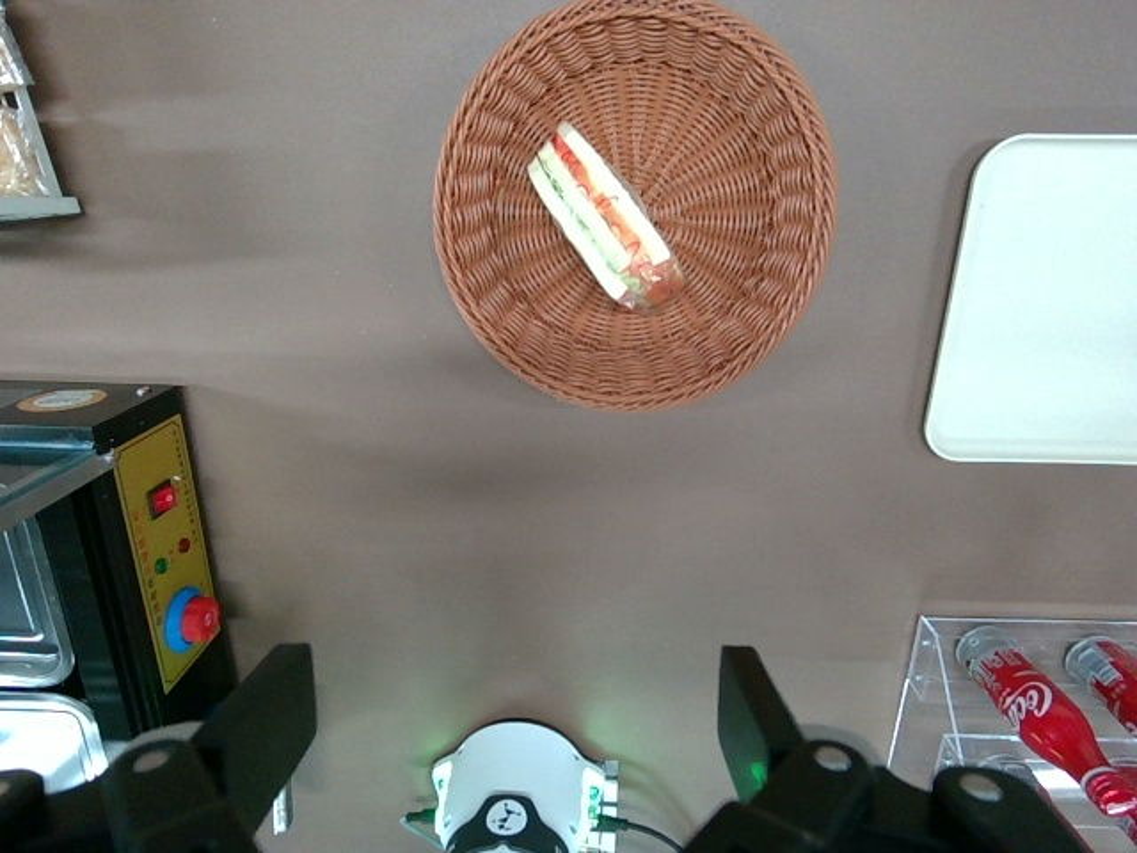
the sandwich real width - 4.9 cm
measured depth of the round reddish-brown wicker basket - 54.9 cm
